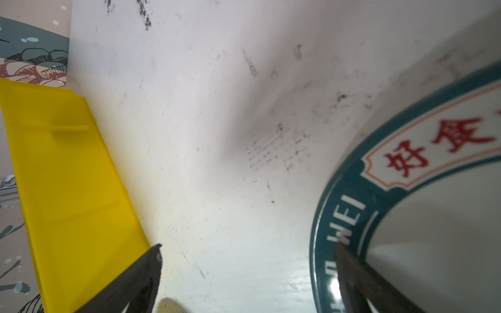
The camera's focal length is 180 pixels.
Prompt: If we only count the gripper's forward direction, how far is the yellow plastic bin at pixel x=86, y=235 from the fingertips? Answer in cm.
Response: 8.4 cm

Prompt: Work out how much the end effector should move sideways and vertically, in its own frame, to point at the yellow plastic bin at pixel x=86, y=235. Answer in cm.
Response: 19.1 cm left, 8.6 cm down

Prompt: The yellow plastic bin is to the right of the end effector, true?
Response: No

